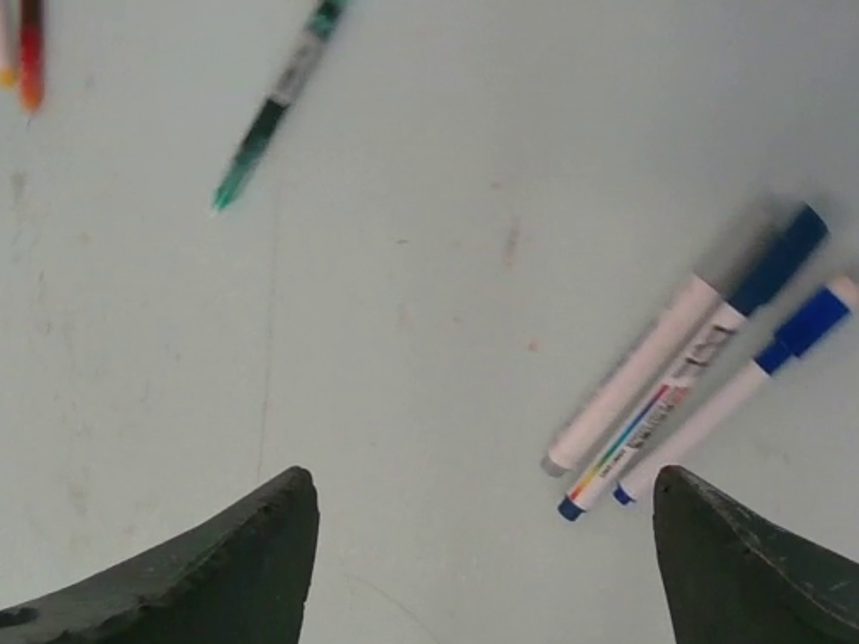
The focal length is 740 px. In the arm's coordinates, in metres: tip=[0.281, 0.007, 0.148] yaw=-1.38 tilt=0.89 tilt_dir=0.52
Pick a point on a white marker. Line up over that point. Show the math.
White marker: at (834, 302)
Spot straight below the gripper: (623, 421)
Gap right in the image ≈ 0.070 m
Gap up in the image ≈ 0.041 m
Image right, in the arm's axes = (cos(yaw), sin(yaw)) = (cos(-1.38), sin(-1.38)) = (0.190, -0.982)
Image up, in the arm's axes = (-sin(yaw), cos(yaw)) = (0.982, 0.190)
Move = gap right × image right + gap up × image up = 0.070 × (0.190, -0.982) + 0.041 × (0.982, 0.190) = (0.054, -0.061) m
Target = tip + move = (0.281, 0.007) + (0.054, -0.061) = (0.335, -0.054) m
Length of the move = √(0.054² + (-0.061)²) = 0.081 m
Already lined up (within 0.02 m)? 0.081 ≥ 0.02, so no
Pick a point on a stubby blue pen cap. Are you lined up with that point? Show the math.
Stubby blue pen cap: at (803, 230)
Spot straight below the gripper: (623, 421)
Gap right in the image ≈ 0.061 m
Gap up in the image ≈ 0.066 m
Image right, in the arm's axes = (cos(yaw), sin(yaw)) = (cos(-1.38), sin(-1.38)) = (0.190, -0.982)
Image up, in the arm's axes = (-sin(yaw), cos(yaw)) = (0.982, 0.190)
Move = gap right × image right + gap up × image up = 0.061 × (0.190, -0.982) + 0.066 × (0.982, 0.190) = (0.076, -0.047) m
Target = tip + move = (0.281, 0.007) + (0.076, -0.047) = (0.357, -0.040) m
Length of the move = √(0.076² + (-0.047)²) = 0.089 m
Lined up (within 0.02 m)? 0.089 ≥ 0.02, so no
